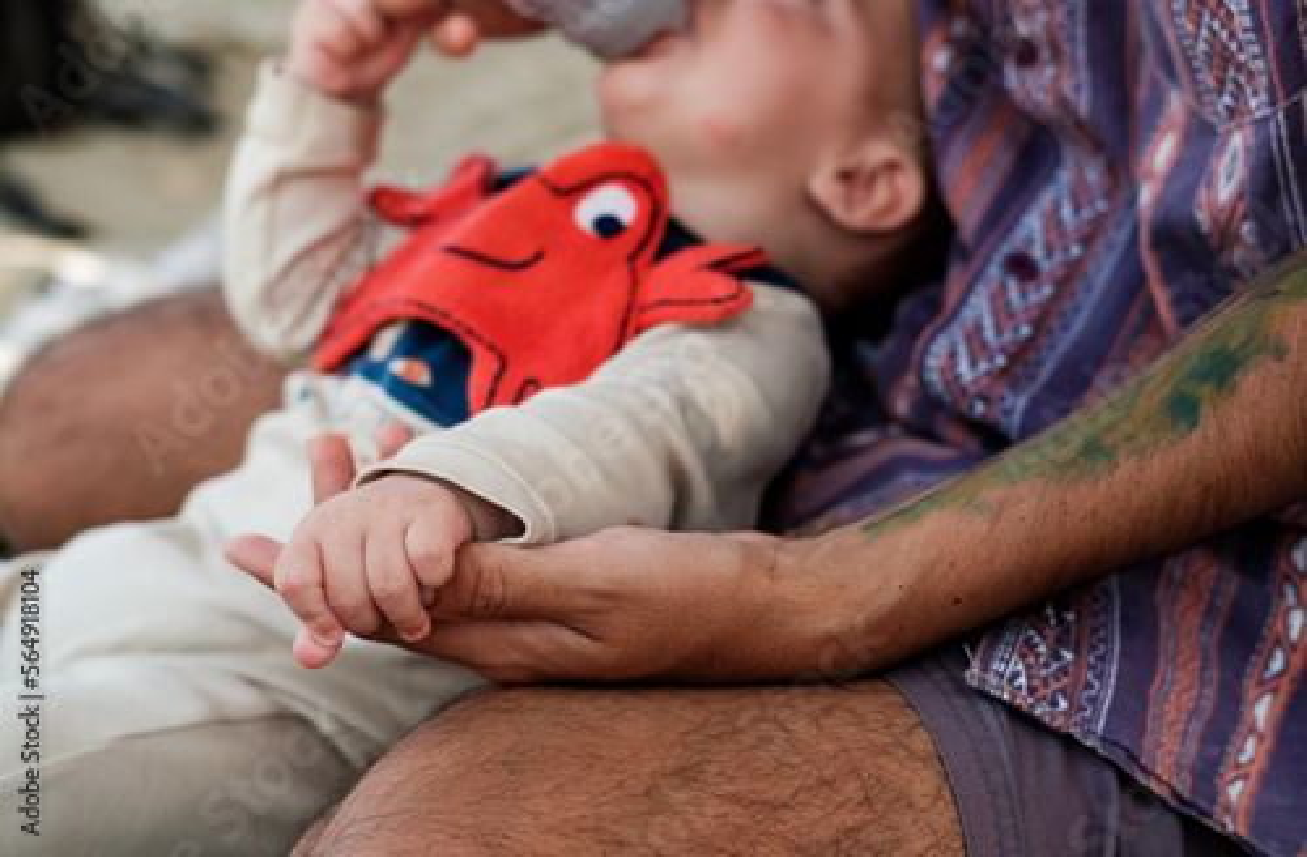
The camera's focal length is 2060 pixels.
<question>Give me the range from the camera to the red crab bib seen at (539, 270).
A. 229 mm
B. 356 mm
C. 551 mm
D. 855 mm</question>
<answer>D.</answer>
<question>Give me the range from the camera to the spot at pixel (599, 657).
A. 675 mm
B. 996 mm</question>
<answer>A.</answer>
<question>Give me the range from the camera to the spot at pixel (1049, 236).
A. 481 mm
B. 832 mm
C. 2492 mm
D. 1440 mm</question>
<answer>B.</answer>
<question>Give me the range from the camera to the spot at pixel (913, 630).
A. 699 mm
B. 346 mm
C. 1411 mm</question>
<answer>A.</answer>
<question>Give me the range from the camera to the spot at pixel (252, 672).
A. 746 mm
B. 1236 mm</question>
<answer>A.</answer>
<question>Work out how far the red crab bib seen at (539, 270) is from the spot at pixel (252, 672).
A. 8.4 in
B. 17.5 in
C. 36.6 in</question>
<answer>A.</answer>
